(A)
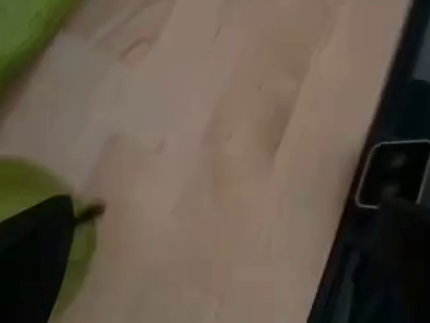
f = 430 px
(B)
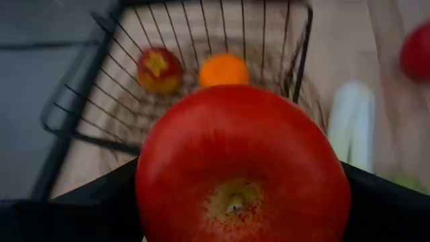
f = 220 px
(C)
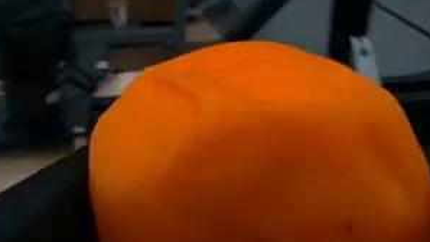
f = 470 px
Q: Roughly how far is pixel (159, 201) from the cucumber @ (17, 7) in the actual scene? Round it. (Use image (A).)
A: 12 cm
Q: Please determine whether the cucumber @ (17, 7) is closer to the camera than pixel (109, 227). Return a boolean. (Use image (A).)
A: true
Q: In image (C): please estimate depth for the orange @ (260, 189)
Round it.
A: 8 cm
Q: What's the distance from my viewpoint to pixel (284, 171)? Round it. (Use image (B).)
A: 6 cm
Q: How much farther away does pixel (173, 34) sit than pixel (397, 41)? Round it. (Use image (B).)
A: 11 cm
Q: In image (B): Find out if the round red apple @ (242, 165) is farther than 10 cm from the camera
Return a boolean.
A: false
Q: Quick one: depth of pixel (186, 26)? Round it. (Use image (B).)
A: 47 cm
